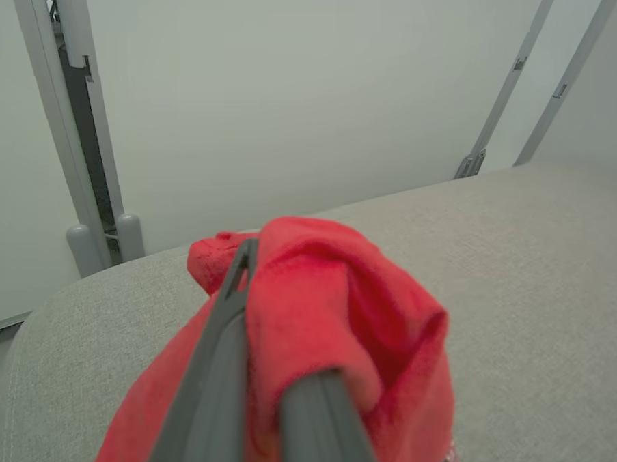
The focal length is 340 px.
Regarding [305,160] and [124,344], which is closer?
[124,344]

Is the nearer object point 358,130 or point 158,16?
point 158,16

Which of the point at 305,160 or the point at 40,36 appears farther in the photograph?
the point at 305,160

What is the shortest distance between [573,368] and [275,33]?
0.549 metres

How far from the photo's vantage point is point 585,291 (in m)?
0.383

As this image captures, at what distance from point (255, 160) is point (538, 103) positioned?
766 millimetres

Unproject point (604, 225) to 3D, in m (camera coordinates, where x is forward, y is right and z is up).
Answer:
(0.528, 0.433, 0.008)

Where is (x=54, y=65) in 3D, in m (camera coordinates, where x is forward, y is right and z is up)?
(0.373, -0.316, 0.208)

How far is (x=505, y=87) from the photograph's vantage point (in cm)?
96.6

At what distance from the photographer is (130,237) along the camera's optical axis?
0.569 meters

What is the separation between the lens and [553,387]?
27.8cm

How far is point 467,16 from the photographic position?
2.387 ft

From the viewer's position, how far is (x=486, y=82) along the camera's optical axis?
91.7cm

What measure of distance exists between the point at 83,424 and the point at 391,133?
0.803 m

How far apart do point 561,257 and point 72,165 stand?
2.172ft

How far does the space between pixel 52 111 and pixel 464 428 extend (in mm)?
555

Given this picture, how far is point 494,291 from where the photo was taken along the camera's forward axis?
35.9 centimetres

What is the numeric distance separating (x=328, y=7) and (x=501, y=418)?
585 mm

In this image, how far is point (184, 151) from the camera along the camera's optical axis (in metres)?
0.543

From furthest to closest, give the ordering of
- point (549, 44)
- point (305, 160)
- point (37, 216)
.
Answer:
point (549, 44), point (305, 160), point (37, 216)

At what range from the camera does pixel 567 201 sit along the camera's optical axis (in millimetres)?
593

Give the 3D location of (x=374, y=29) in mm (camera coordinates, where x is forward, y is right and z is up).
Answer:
(615, 117, 365)

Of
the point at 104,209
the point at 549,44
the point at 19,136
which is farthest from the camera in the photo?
the point at 549,44
